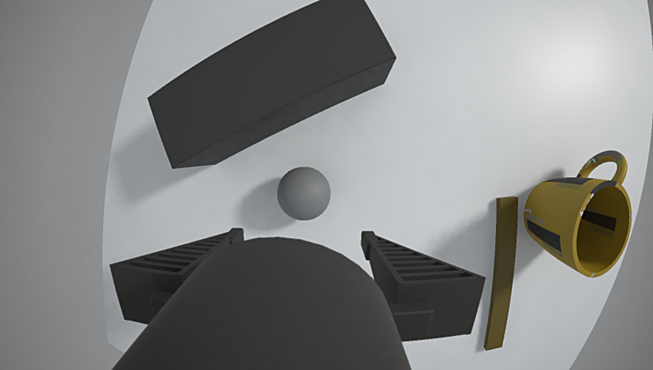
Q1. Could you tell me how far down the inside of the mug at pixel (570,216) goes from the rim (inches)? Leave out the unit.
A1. 2.9

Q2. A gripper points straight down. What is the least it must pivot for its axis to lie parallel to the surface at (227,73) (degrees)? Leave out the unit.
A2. 90

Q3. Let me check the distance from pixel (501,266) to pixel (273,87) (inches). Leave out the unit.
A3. 9.2

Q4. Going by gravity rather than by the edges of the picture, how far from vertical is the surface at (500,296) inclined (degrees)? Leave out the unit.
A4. 90

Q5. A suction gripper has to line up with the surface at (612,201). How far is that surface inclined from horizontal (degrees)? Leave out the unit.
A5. 89

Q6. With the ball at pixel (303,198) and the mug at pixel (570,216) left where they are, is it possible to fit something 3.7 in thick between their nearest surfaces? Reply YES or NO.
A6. YES

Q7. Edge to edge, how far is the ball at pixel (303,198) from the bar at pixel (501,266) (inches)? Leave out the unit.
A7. 5.6

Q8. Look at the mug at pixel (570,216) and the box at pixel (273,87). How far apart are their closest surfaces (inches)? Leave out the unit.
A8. 6.1

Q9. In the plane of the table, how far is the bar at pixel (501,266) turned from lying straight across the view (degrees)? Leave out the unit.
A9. 85

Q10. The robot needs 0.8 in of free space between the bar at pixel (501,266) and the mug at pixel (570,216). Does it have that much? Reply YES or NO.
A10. NO

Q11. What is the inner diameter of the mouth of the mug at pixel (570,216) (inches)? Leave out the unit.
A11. 2.5

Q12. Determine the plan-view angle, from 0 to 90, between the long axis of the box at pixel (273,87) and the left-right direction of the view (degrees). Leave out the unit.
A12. 25

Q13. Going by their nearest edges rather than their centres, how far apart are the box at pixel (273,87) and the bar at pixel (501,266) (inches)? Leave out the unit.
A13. 5.3

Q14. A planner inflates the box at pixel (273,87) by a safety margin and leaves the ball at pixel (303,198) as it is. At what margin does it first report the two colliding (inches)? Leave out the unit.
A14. 1.3

